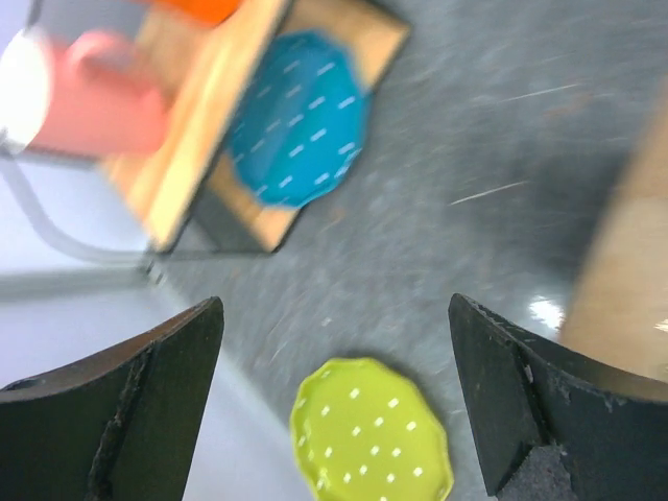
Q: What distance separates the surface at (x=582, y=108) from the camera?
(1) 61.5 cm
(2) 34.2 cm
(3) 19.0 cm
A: (2)
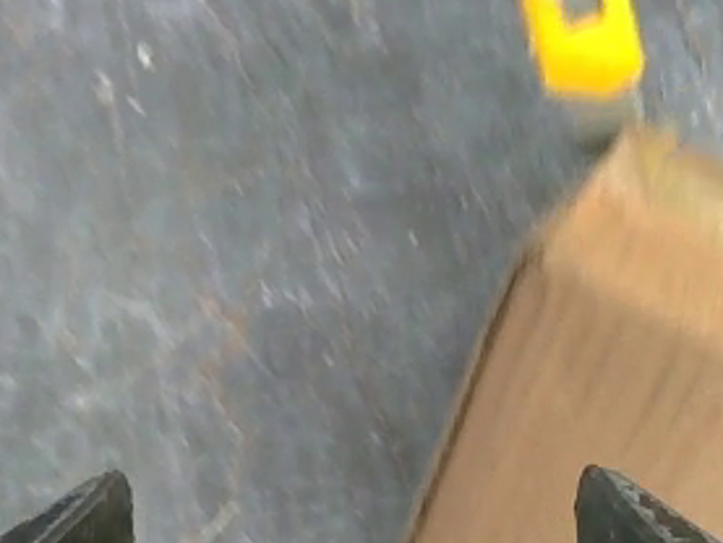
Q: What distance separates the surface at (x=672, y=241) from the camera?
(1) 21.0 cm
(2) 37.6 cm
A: (1)
